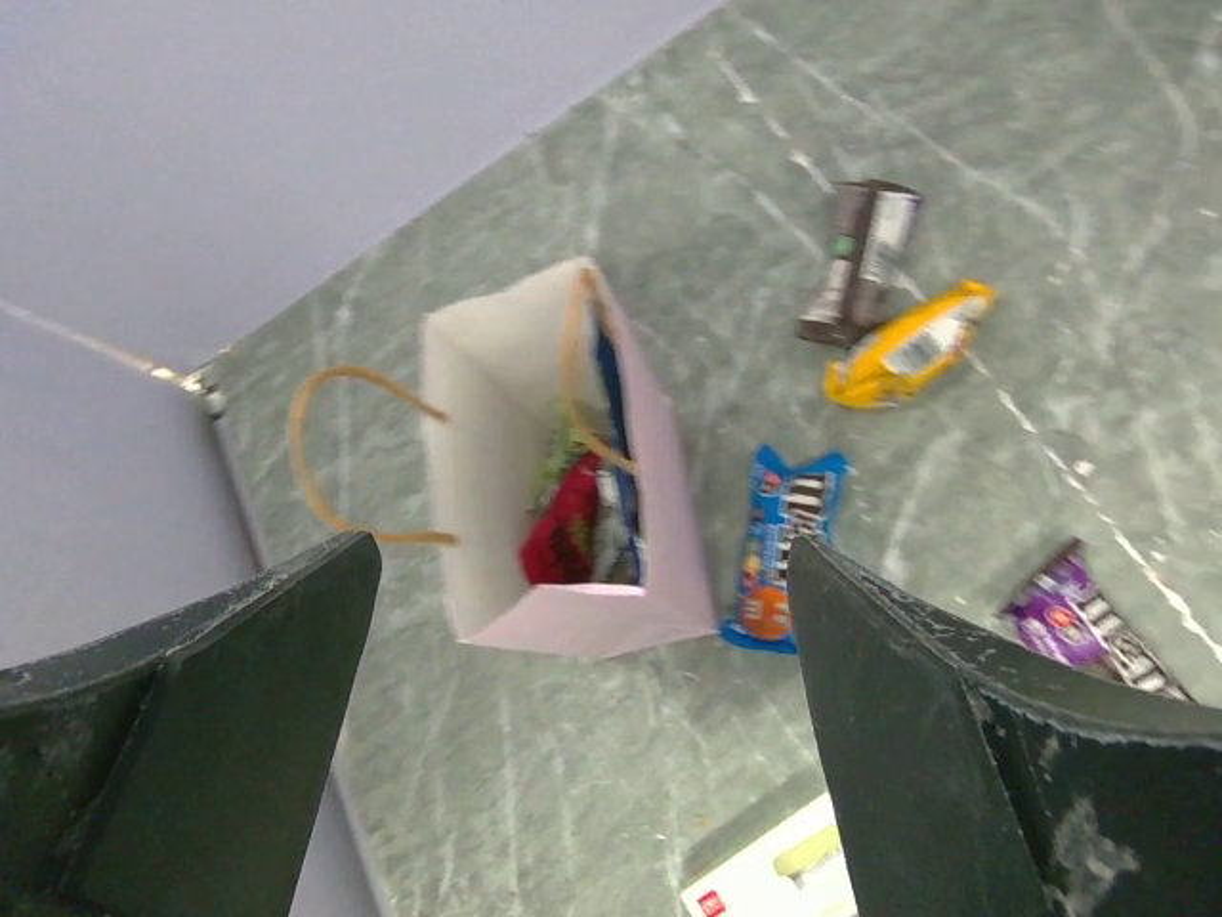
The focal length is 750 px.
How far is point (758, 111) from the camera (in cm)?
56.2
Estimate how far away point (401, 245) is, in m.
0.631
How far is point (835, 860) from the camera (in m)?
0.384
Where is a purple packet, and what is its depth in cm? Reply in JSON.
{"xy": [1066, 621], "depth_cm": 39.3}
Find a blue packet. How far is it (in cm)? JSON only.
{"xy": [795, 501], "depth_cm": 44.8}
